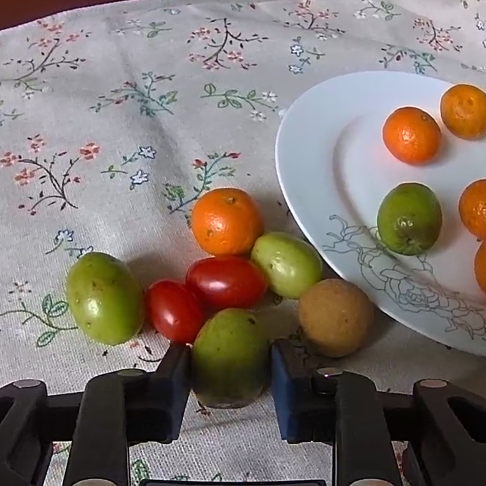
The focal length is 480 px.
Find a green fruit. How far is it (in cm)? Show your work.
Position in the image: (232, 355)
Endpoints: (229, 408), (232, 308)
Span in pixels = √((232 − 229)² + (408 − 308)²) = 100 px
True span ≈ 3.2 cm
Depth = focal length × true span / span in pixels = 480 × 3.2 / 100 = 15.4 cm
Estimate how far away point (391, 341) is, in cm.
18.3
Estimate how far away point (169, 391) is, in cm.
10.9
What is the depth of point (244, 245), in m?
0.191
